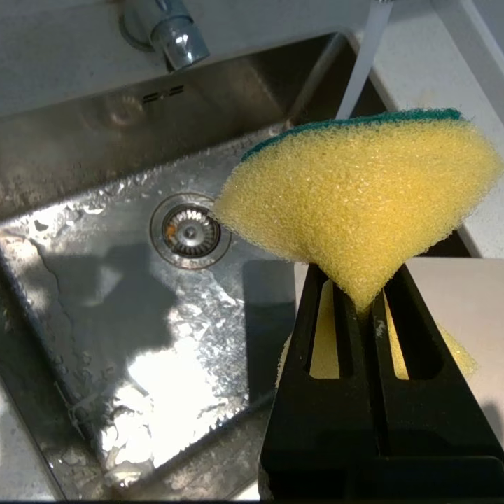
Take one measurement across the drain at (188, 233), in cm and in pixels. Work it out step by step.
Real span ≈ 10.8 cm
Opposite edges: (170, 198), (205, 266)
Span in pixels = √((205 − 170)² + (266 − 198)²) = 76 px
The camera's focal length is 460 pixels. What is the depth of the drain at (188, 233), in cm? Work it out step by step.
Distance = focal length × real span / span in pixels = 460 × 10.8 / 76 = 65.4 cm
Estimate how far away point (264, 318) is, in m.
0.65
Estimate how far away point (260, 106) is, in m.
0.62
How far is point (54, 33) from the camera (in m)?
0.43
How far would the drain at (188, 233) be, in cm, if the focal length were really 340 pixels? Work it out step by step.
Distance = focal length × real span / span in pixels = 340 × 10.8 / 76 = 48.3 cm
